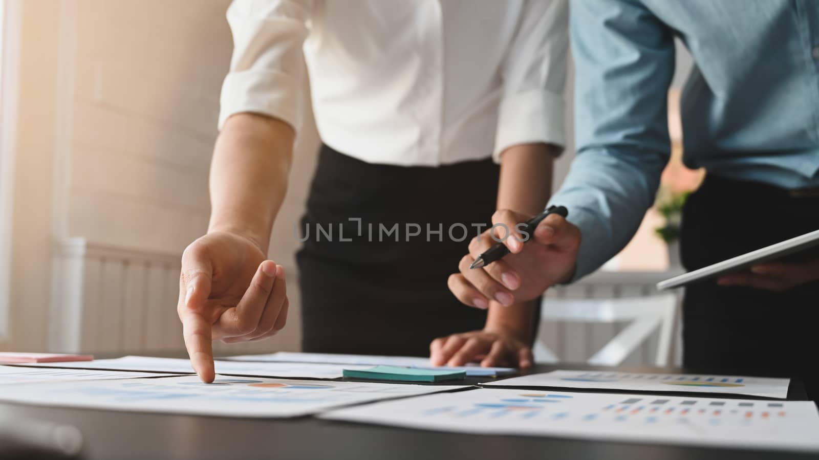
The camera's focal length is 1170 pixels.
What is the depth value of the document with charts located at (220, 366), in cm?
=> Roughly 121.8 cm.
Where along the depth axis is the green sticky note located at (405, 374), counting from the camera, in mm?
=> About 1039 mm.
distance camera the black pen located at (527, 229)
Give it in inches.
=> The black pen located at (527, 229) sits about 47.4 in away.
